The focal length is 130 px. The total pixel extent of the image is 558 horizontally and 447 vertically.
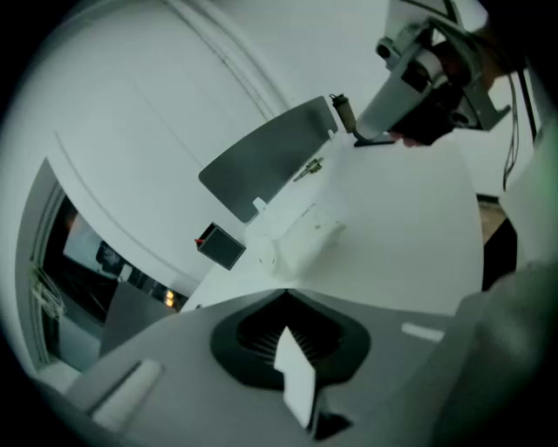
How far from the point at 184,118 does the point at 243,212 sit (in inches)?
22.26

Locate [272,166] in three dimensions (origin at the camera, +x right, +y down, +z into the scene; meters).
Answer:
(-0.033, -0.222, 0.490)

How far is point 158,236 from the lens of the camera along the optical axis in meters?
0.460

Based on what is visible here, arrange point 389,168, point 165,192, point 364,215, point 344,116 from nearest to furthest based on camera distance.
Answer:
point 364,215, point 389,168, point 165,192, point 344,116

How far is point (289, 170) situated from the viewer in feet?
1.779

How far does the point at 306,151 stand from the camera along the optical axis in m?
0.577

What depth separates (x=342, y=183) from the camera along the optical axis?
0.353 m

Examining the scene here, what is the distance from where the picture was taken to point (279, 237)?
13.68 inches

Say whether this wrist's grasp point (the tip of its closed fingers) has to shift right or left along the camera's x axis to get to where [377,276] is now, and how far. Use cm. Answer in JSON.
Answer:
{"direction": "right", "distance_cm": 13.8}

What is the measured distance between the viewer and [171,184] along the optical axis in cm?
47.2

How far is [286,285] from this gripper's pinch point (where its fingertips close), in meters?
0.149

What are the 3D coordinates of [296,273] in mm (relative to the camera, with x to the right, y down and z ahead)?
(26, 81, 202)

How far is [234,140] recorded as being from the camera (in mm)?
615

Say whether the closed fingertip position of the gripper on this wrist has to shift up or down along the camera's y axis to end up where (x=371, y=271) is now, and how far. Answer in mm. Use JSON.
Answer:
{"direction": "down", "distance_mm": 23}

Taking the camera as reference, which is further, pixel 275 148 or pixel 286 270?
pixel 275 148

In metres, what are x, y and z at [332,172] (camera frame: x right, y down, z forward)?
(0.178, -0.174, 0.419)

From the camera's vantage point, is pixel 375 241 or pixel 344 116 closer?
pixel 375 241

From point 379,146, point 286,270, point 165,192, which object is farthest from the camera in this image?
point 165,192

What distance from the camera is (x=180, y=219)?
20.32 inches

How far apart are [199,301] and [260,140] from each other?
0.601 meters

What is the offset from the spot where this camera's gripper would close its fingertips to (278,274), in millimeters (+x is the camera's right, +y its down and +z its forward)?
(-11, 25, 81)

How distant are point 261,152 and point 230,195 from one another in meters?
0.201

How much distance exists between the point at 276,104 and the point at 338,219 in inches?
32.82

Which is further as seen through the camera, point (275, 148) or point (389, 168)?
point (275, 148)

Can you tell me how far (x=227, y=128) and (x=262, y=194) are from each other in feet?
1.487

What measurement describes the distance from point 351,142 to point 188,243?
887mm

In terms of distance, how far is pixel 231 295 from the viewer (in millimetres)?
302
